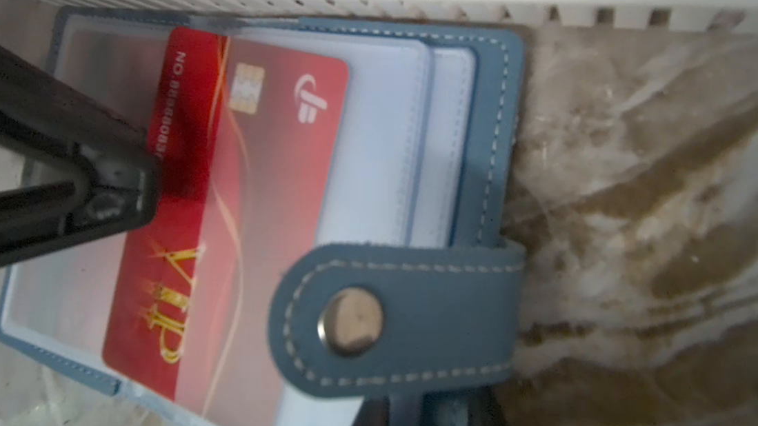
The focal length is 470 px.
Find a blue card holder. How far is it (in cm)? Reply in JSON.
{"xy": [449, 293], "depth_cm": 7.6}
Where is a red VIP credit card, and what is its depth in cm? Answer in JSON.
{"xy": [247, 156], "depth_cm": 11.3}
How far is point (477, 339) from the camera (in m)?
0.079
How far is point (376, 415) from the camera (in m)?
0.083
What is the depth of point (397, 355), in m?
0.072
